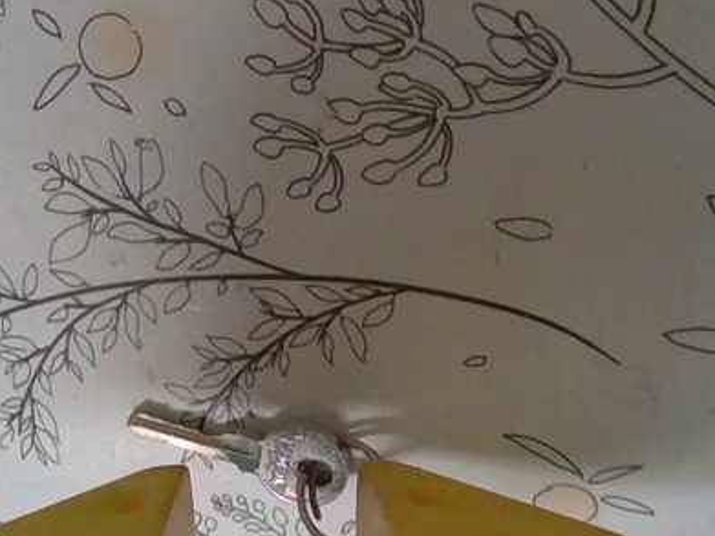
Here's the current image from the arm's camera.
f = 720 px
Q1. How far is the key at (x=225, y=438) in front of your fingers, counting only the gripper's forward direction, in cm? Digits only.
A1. 1.6

